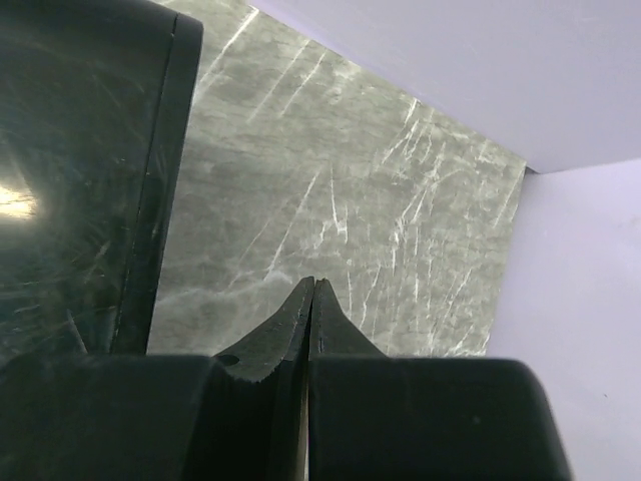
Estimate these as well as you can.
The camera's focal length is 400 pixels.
Q: Say the depth of point 463,222. Answer in mm. No need to be exact.
A: 401
Q: between point 137,70 and point 247,292 which is further from camera
A: point 247,292
Q: Could you estimate how much farther point 282,209 is from the camera than point 282,348 (mm)? No need to be exact.
A: 235
Q: How far from the camera would you say point 75,46 is (mm)? No need to be exact.
A: 96
Q: Give the 3D distance separating point 282,348 and point 463,222. Answer in mm. No need to be exact.
A: 353
Q: Please give distance of point 75,46 from point 247,292. Answer in mm. No need to be exact.
A: 227
Q: how far point 137,70 from point 282,209
Answer in mm. No need to be exact.
A: 216
Q: Point 347,385 is less than 21 mm from camera, true? Yes or no?
A: No.
